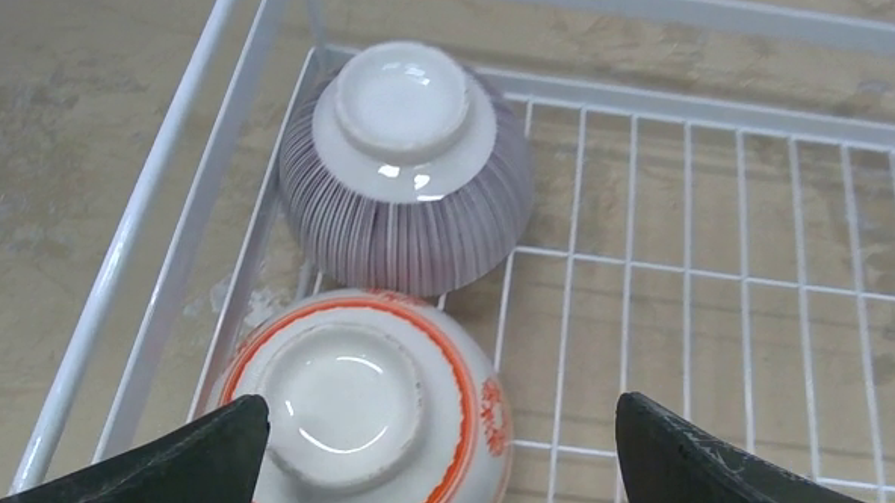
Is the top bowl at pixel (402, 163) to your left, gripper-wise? yep
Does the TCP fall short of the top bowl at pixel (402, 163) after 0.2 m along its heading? nope
